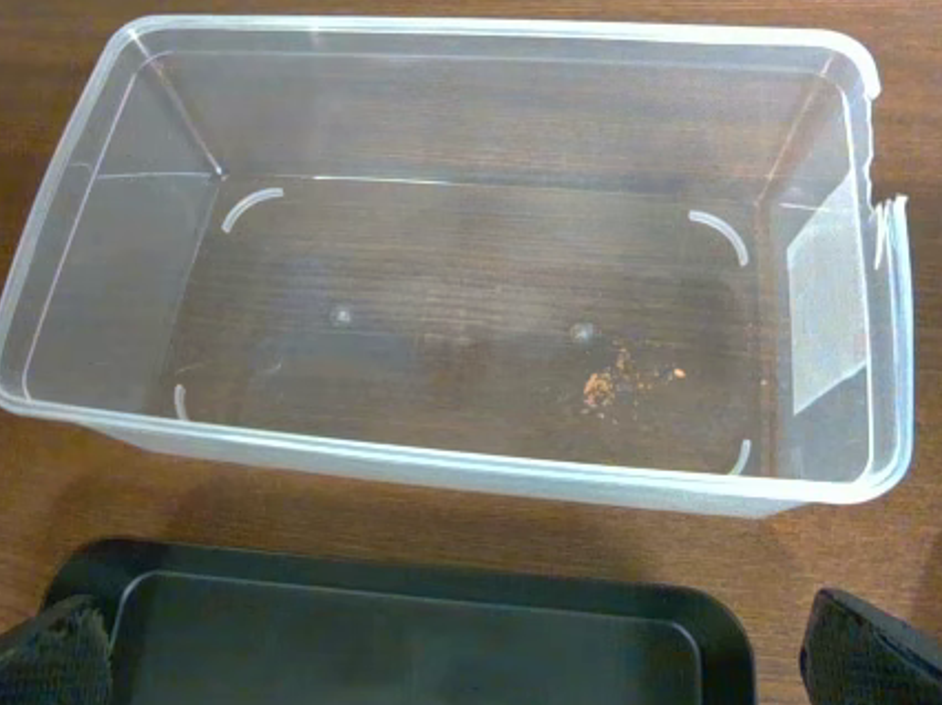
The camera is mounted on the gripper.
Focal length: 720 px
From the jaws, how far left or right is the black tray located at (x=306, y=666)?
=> 2.6 inches to the left
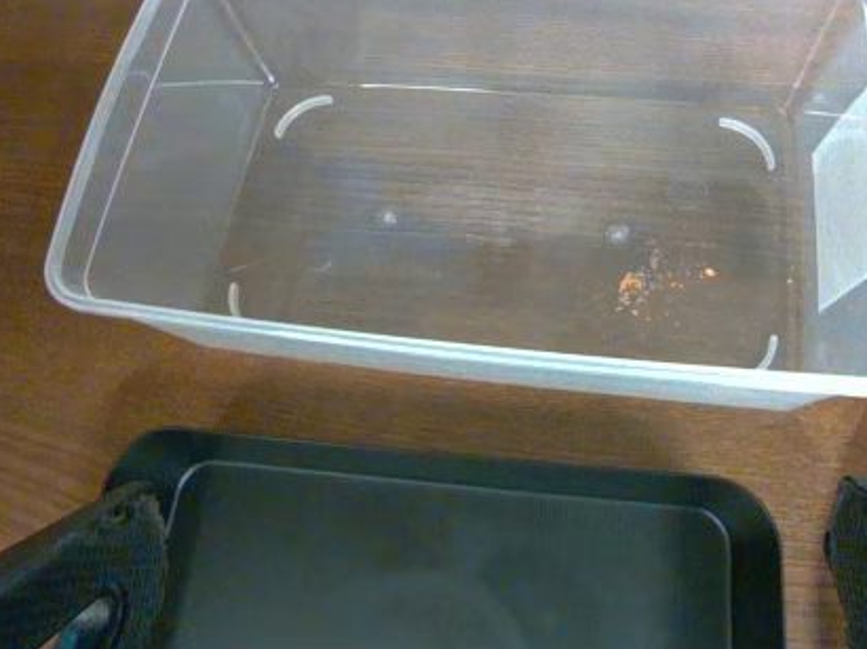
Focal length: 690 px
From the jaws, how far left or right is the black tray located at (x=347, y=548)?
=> 2.7 inches to the left
